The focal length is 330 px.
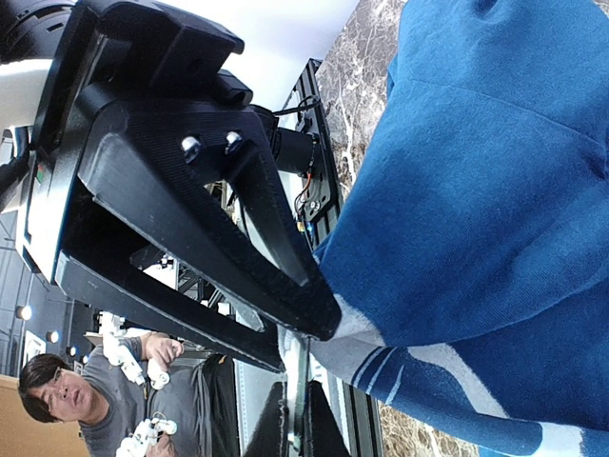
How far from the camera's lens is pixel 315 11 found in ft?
1.494

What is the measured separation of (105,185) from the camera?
64 millimetres

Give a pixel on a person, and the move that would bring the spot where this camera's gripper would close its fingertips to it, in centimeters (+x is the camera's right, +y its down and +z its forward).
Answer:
(57,405), offset (-72.5, 48.2, 61.4)

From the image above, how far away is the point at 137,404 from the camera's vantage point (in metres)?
0.905

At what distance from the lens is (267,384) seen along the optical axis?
53.8cm

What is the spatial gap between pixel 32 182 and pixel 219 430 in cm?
100.7

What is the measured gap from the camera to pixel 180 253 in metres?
0.072

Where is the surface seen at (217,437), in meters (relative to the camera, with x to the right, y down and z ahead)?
(-0.238, 0.633, 0.835)

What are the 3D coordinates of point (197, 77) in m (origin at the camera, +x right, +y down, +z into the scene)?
(-0.029, -0.045, 0.088)

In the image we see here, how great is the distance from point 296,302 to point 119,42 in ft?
0.257

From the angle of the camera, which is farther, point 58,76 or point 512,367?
point 512,367

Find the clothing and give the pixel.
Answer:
[476, 190]

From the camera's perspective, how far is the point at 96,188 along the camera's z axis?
0.211ft

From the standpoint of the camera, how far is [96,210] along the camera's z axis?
0.080 metres

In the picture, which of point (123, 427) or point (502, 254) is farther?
point (123, 427)

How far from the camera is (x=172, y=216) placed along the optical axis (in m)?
0.067

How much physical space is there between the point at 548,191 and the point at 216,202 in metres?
0.117

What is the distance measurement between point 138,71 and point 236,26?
50.9 centimetres

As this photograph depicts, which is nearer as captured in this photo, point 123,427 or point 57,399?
point 57,399
